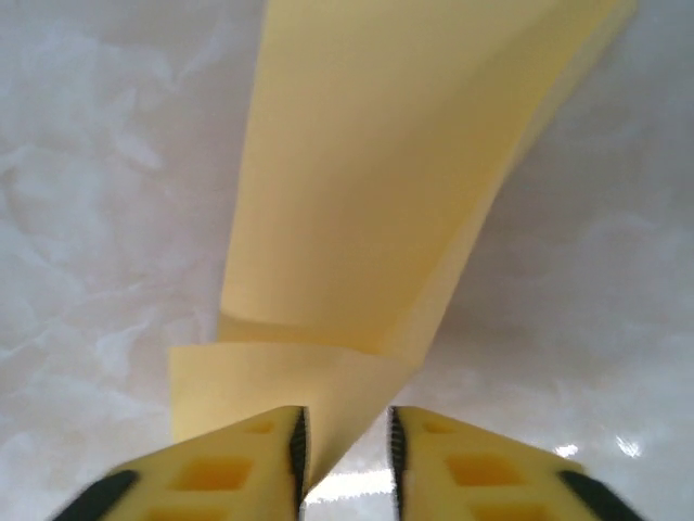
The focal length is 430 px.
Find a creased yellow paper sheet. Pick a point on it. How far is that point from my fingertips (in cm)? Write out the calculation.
Where the fingertips would meet: pixel (350, 426), depth ≈ 9.3 cm
Creased yellow paper sheet: pixel (396, 109), depth ≈ 11.5 cm
Ahead = object depth - fingertip depth = 11.5 - 9.3 = 2.2 cm
Right of the fingertips ≈ 1.3 cm
Down from the fingertips ≈ -7.8 cm
Straight-line distance = sqrt(ahead^2 + right^2 + down^2) = sqrt(2.2^2 + 1.3^2 + (-7.8)^2) = 8.2 cm
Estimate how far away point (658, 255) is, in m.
0.11
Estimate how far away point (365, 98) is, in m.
0.12
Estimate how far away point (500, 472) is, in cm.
6.9
